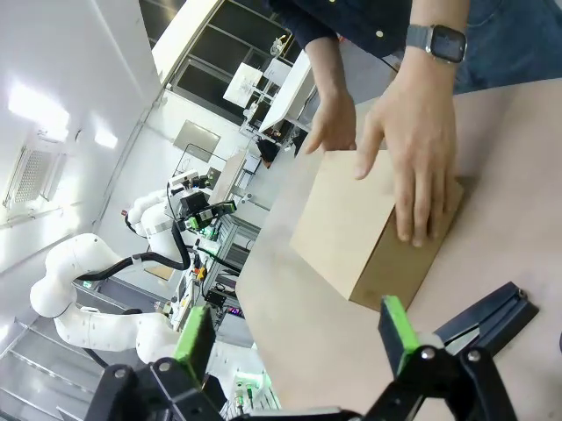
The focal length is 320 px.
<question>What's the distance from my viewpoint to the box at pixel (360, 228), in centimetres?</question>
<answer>37.9 centimetres.</answer>
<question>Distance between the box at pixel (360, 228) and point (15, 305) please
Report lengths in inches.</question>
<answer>Around 160.0 inches, point to point.</answer>
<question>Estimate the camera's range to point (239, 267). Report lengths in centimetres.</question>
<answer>The camera is 230.6 centimetres from point (239, 267).</answer>
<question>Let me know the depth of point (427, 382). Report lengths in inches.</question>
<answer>Depth: 3.4 inches.</answer>
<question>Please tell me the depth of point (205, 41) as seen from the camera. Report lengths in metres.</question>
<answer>Around 5.533 metres.</answer>
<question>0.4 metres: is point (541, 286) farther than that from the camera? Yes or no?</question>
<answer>no</answer>
